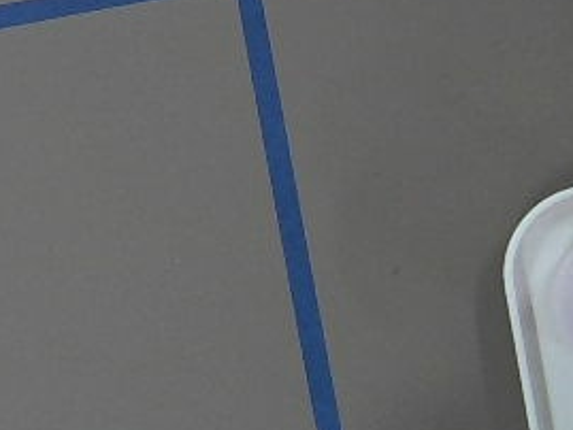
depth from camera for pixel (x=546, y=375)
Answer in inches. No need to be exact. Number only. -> 16
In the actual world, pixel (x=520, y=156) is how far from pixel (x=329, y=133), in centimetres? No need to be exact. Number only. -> 8
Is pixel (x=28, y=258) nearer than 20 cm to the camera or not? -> no
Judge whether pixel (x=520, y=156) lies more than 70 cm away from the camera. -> no
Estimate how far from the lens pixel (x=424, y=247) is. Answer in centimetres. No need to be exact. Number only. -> 41
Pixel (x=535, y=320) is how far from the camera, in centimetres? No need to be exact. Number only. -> 40
